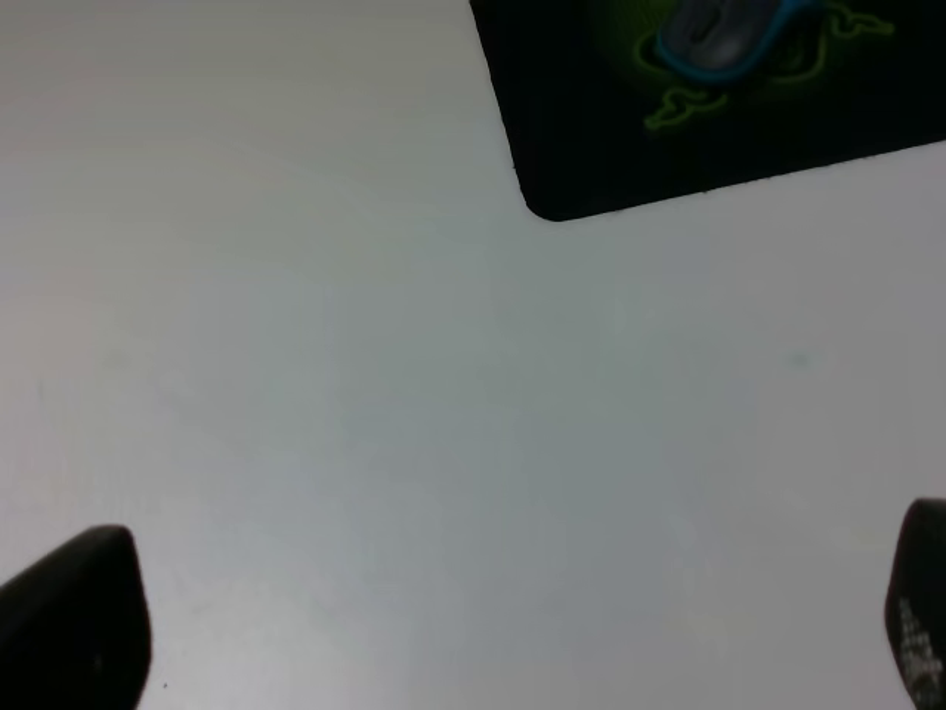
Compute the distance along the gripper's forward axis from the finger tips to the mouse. ~40 cm
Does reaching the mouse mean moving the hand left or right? right
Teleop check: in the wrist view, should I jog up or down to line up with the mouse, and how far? up: 4 cm
